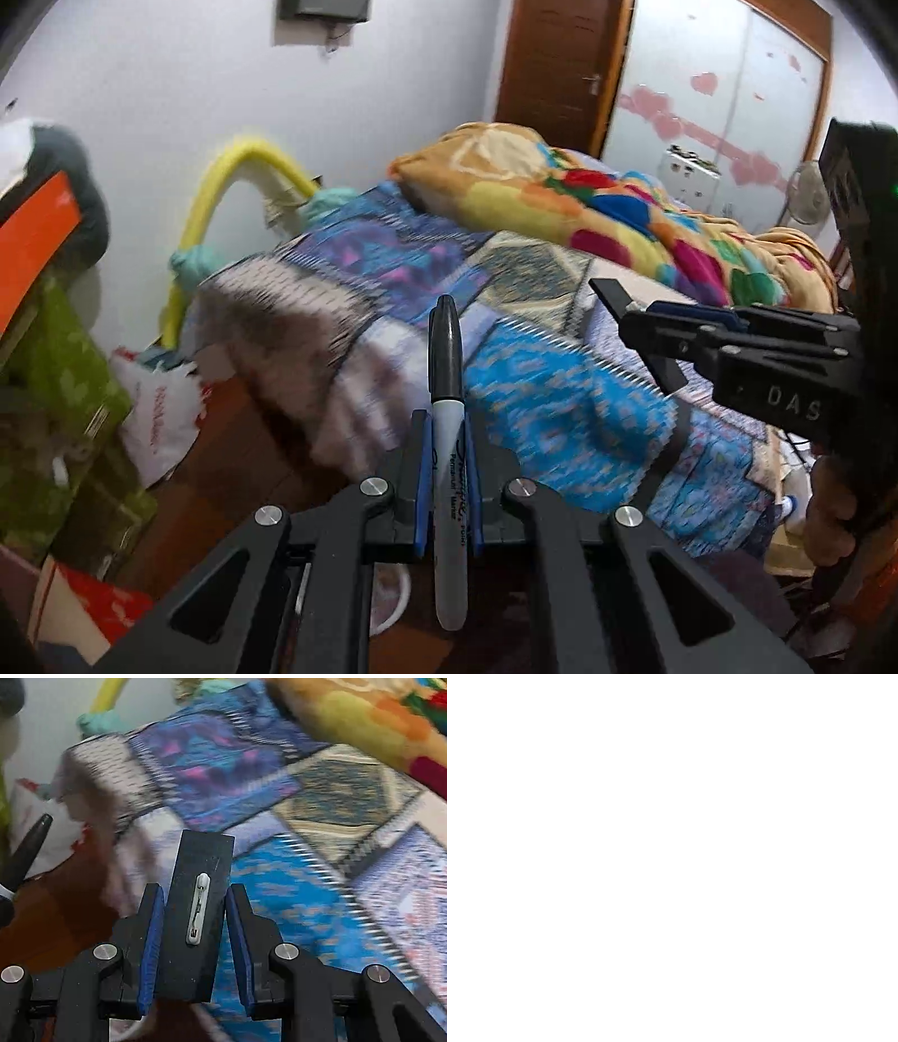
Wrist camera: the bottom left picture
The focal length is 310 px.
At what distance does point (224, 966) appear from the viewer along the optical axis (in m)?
0.33

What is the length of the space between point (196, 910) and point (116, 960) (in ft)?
0.17

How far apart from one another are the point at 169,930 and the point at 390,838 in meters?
0.35

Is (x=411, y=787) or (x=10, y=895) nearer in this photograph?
(x=10, y=895)

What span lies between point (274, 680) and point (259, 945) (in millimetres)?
721

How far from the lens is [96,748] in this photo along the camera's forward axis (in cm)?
47.9

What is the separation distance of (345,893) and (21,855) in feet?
1.02

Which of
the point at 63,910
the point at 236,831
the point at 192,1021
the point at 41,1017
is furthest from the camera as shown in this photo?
the point at 63,910

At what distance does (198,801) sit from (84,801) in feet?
0.83

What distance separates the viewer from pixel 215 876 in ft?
0.44

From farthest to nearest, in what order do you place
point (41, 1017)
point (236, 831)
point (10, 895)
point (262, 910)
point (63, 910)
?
point (63, 910) > point (236, 831) > point (262, 910) > point (10, 895) > point (41, 1017)

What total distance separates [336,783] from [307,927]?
244 millimetres

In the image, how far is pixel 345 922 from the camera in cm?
30.5

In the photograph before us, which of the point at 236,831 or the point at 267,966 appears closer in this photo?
the point at 267,966

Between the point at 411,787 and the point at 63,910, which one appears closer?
the point at 411,787

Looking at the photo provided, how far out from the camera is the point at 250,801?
420 millimetres

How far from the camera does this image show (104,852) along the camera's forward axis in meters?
0.47

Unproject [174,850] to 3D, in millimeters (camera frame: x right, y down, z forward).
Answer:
(-58, -11, 360)

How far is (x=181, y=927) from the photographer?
0.395 ft

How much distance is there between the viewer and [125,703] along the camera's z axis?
40.72 inches

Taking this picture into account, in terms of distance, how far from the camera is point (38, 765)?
3.166 ft

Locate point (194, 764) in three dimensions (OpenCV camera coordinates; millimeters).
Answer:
(-42, -137, 424)

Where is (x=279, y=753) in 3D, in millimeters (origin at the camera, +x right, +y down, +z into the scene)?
(90, -162, 447)
